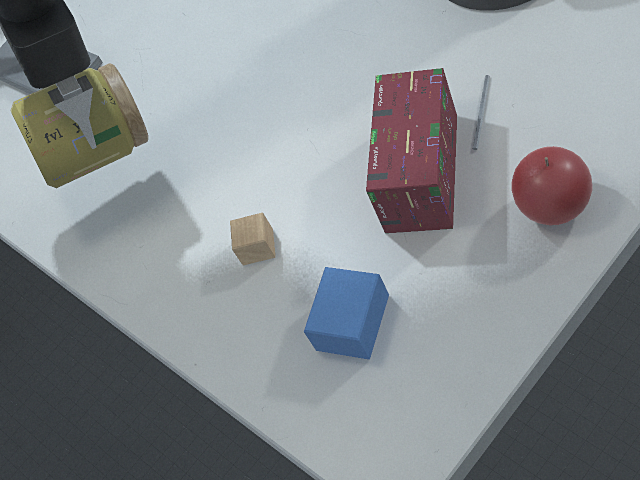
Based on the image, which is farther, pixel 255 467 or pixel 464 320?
pixel 255 467

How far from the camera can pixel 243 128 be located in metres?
1.11

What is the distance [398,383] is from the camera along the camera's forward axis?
0.92m

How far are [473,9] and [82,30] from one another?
0.45m

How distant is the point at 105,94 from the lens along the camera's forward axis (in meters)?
0.97

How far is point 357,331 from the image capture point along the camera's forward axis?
0.91m

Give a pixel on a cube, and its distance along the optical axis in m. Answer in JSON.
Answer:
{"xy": [252, 239], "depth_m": 0.998}

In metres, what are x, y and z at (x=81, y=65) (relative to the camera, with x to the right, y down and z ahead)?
(-0.193, -0.142, 0.904)

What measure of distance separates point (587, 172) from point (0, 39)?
715mm

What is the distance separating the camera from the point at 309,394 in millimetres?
938

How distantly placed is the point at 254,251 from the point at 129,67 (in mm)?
314

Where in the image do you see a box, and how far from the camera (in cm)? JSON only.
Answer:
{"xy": [412, 152], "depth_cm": 94.8}

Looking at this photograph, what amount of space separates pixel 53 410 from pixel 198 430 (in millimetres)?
287

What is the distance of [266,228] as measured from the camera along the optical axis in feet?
3.31

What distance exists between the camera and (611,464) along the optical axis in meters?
1.65

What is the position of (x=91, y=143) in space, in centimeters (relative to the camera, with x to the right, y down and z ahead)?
(-19.8, -8.3, 96.4)

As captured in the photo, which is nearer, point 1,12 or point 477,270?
point 1,12

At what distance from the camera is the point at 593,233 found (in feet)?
3.09

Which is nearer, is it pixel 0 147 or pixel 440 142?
pixel 440 142
